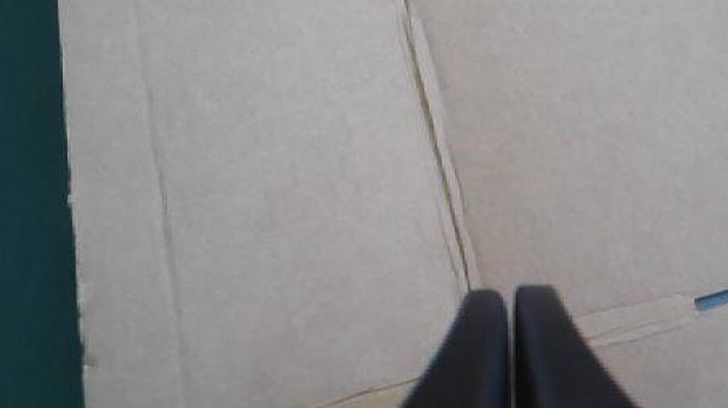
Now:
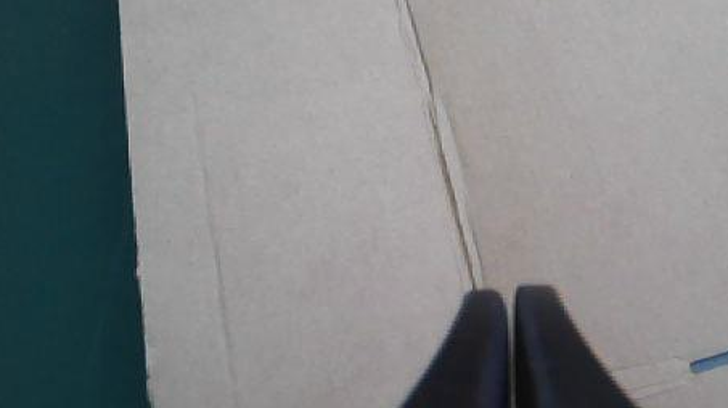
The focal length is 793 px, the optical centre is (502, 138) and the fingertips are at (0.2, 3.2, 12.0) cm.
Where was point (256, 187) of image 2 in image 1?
[207, 108]
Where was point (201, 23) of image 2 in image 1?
out of view
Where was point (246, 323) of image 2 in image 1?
[194, 257]
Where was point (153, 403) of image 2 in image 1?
[85, 345]
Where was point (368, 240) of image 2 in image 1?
[334, 167]
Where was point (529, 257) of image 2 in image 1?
[515, 187]
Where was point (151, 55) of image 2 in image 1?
out of view
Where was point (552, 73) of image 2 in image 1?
out of view
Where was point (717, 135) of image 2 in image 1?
[727, 51]
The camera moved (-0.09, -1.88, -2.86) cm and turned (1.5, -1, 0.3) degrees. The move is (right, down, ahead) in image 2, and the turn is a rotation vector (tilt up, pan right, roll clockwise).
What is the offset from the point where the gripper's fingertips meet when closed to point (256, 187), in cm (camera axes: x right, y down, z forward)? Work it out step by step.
Same point in image 1: (207, 108)
Lens distortion: small
With the camera's turn undone = (207, 108) rotated by (-1.5, 1, -0.3) degrees = (223, 130)
Disparity in y = 130 − 187 = -57 px
Pixels from centre = 130 − 138 = -8 px
Depth = (focal length × move down − pixels from centre × move ahead) ÷ disparity = (793 × (-1.88) − (-8) × (-2.86)) ÷ (-57) = (-1490.84 − 22.88) ÷ (-57) = -1513.72 ÷ (-57) = 26.6 cm
Right of the camera = (x − centre x) × depth ÷ focal length = (256 − 502) × 26.6 ÷ 793 = -8.3 cm
Down from the camera = (y − centre y) × depth ÷ focal length = (187 − 138) × 26.6 ÷ 793 = 1.6 cm
Offset = (right, down, depth) − fingertips = (-8.3, 1.6, 26.6) − (0.2, 3.2, 12.0) = (-8.5, -1.6, 14.6) cm
Between the fingers? no
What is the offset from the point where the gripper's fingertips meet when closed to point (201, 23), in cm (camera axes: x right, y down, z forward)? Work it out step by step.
Same point in image 1: out of view, so can't triangulate
Estimated depth ≈ 29.8 cm
Right of the camera = (x − centre x) × depth ÷ focal length = (201 − 502) × 29.8 ÷ 793 = -11.3 cm
Down from the camera = (y − centre y) × depth ÷ focal length = (23 − 138) × 29.8 ÷ 793 = -4.3 cm
Offset = (right, down, depth) − fingertips = (-11.3, -4.3, 29.8) − (0.2, 3.2, 12.0) = (-11.5, -7.5, 17.8) cm
Between the fingers? no
